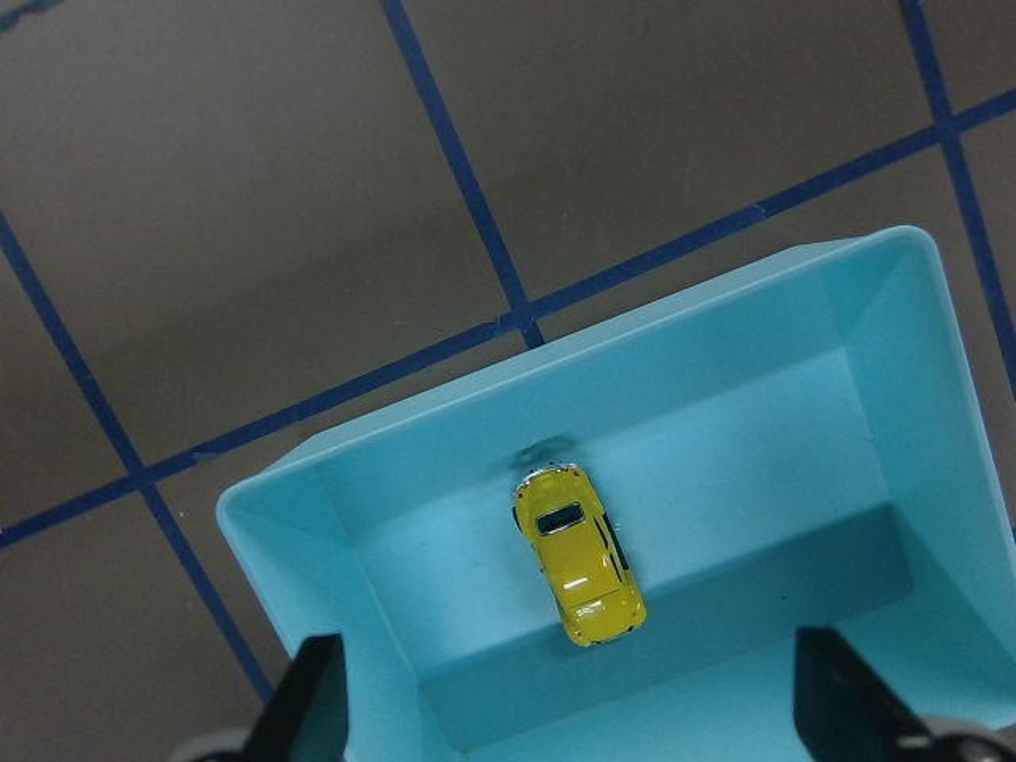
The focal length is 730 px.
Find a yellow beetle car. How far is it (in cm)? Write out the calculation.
Location: (559, 511)
Edges: (539, 471), (615, 637)
Apparent size = sqrt((615 - 539)^2 + (637 - 471)^2) = 183 px
Physical size: about 10.4 cm
Distance from the camera = focal length * physical size / apparent size = 730 * 10.4 / 183 = 41.5 cm
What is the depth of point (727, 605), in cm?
43.2
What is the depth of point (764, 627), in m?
0.434
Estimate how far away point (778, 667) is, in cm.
42.1
